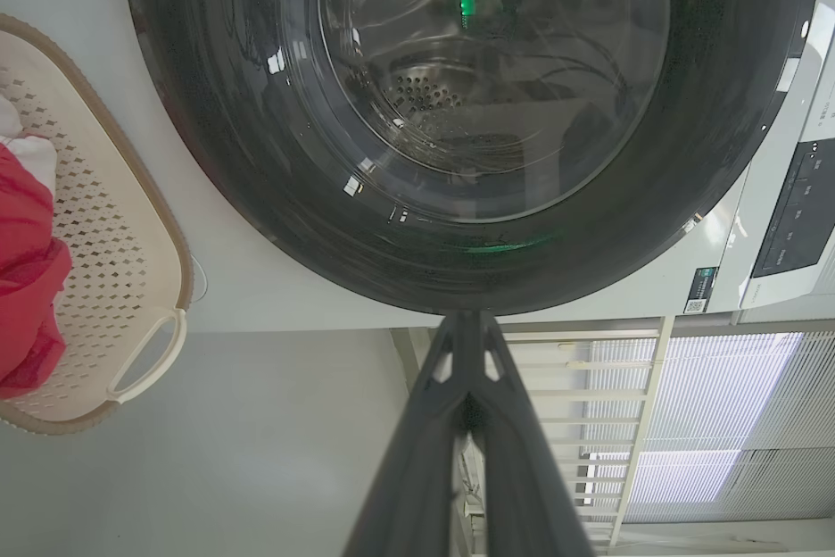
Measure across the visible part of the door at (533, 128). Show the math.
Actual size ≈ 46.6 cm
Edges: (177, 128), (766, 128)
Apparent size = 766 - 177 = 589 px
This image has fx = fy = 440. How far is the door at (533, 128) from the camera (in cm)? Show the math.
Distance = focal length · actual size / apparent size = 440 · 46.6 / 589 = 34.8 cm
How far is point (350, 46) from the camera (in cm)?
37.5
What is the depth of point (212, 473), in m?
0.673
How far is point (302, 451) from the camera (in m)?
0.966
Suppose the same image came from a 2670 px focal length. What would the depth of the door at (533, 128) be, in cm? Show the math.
Distance = focal length · actual size / apparent size = 2670 · 46.6 / 589 = 211.2 cm
